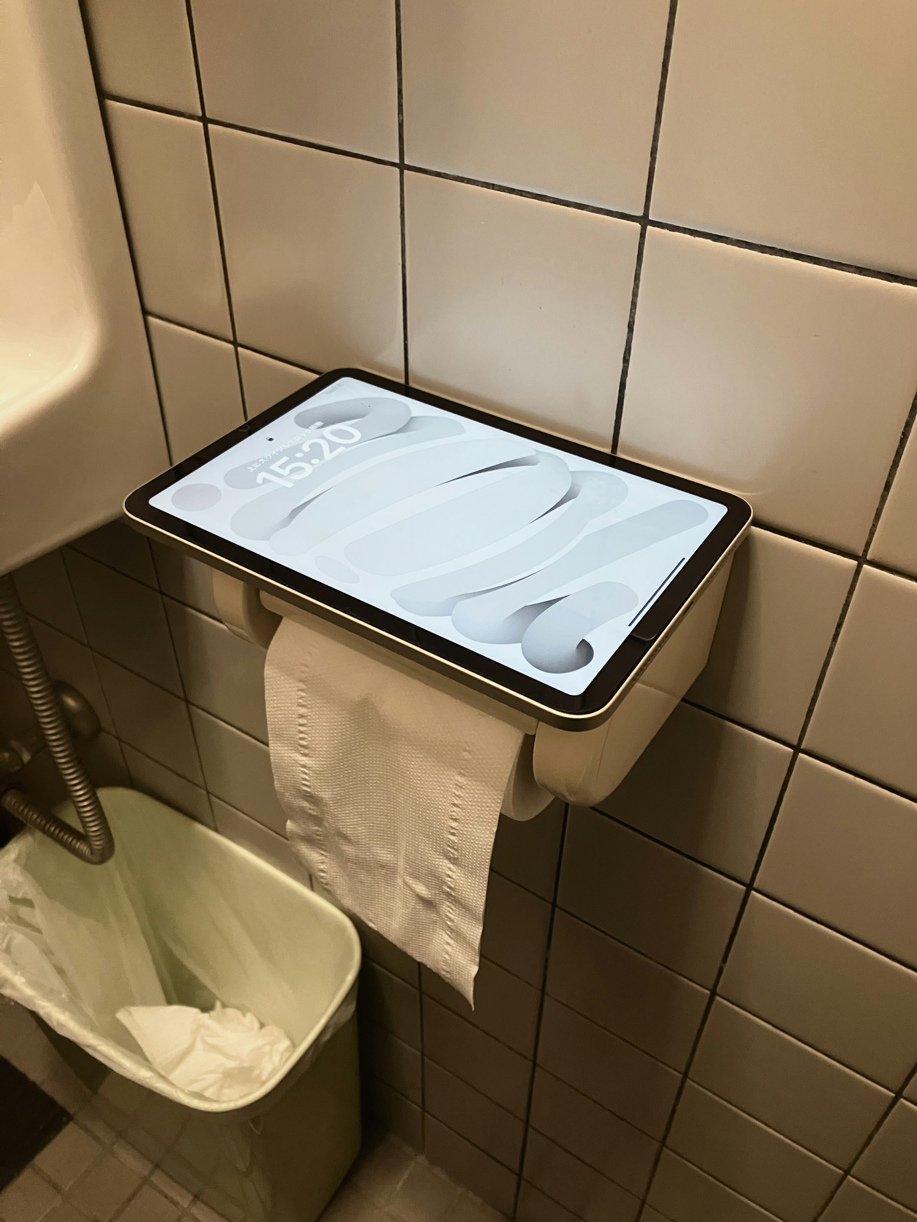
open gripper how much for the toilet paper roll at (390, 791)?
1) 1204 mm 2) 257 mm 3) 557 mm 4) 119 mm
4
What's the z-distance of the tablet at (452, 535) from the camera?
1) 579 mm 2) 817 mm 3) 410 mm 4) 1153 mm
1
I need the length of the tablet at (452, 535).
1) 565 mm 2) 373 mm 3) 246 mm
3
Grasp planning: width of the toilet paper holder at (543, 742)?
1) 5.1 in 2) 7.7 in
2
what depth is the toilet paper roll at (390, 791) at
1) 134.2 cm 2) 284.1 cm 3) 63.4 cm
3
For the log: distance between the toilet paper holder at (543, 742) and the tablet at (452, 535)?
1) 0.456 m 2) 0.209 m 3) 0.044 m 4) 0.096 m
4
